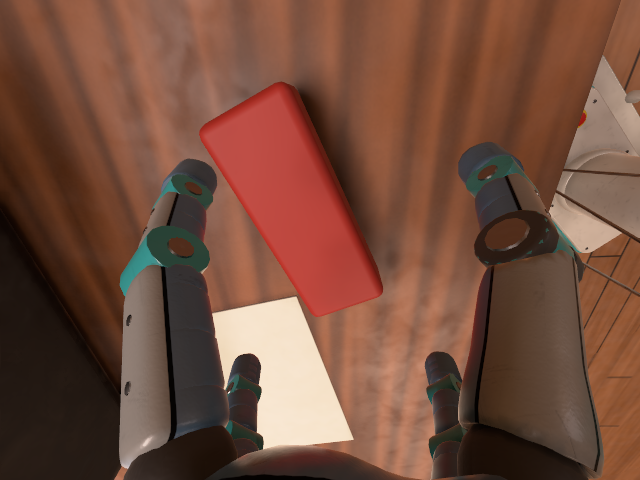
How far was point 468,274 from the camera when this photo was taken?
0.877 feet

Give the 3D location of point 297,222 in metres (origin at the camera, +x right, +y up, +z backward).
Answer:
(-0.017, 0.013, -0.199)

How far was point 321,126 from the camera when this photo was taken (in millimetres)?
210

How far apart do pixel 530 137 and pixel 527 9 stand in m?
0.083

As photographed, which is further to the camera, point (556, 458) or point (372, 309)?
point (372, 309)

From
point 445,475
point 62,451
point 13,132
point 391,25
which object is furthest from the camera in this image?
point 62,451

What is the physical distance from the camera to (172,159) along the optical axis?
227mm

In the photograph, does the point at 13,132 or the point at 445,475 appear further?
the point at 13,132

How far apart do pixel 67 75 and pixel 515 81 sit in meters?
0.328

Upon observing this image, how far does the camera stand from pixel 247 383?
0.130 m

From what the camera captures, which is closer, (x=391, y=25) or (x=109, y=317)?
(x=391, y=25)

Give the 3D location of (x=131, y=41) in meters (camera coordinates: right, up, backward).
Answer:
(-0.133, 0.140, -0.190)

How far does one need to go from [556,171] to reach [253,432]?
0.279m

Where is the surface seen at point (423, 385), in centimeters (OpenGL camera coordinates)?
(13.3, -18.7, -34.6)

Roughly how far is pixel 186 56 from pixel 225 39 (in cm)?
3.1

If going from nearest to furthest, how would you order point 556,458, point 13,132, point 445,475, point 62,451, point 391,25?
point 556,458 < point 445,475 < point 391,25 < point 13,132 < point 62,451

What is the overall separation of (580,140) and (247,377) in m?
0.946

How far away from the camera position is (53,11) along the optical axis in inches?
7.23

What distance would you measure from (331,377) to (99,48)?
0.389 meters

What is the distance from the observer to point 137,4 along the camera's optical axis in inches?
7.10

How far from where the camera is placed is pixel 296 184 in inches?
7.34

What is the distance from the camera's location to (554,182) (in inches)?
8.79

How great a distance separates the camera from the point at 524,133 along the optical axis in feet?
0.680
